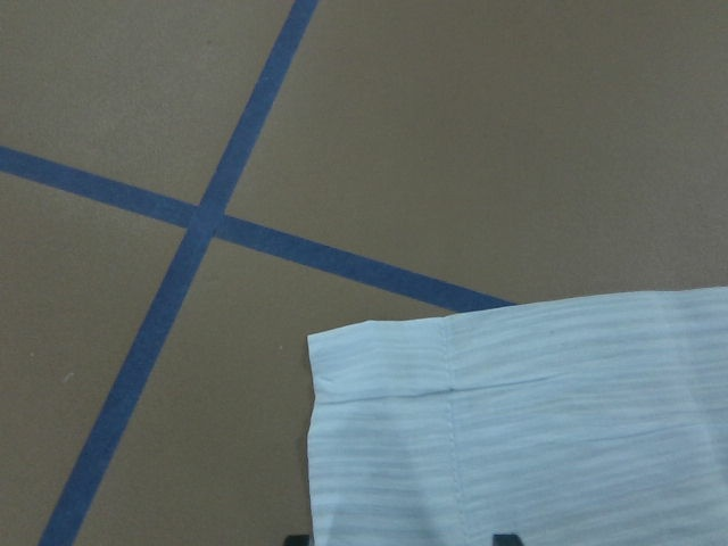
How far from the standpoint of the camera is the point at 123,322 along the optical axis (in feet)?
0.596

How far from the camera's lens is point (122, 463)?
0.546 ft

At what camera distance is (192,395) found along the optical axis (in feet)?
0.572

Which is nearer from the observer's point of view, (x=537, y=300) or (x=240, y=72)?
(x=537, y=300)

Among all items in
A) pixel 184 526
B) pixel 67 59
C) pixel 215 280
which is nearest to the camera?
pixel 184 526

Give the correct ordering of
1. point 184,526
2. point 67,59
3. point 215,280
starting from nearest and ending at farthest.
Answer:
point 184,526
point 215,280
point 67,59

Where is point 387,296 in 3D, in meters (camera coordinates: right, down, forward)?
(0.008, 0.007, 0.190)

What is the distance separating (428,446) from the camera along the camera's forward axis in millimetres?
171

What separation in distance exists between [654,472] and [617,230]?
0.287 feet

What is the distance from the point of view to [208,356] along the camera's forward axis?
0.588 ft

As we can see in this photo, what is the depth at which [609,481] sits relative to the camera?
17.0cm

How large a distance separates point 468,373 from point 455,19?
0.157 meters

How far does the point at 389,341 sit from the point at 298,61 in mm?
126

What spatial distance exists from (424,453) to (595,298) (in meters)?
0.084

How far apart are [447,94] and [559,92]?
4.8cm

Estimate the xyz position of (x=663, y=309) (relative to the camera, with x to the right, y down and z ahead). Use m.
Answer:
(0.108, 0.012, 0.192)

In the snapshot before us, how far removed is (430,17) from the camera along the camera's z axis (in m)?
0.235

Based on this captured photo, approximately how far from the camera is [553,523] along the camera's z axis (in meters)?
0.164

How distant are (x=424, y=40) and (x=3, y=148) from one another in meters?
0.176

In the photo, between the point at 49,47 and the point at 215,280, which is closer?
the point at 215,280

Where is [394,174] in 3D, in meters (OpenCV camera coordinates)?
(0.012, -0.040, 0.207)

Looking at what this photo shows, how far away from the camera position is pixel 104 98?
0.698 feet

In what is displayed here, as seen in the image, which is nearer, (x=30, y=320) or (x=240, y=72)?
(x=30, y=320)
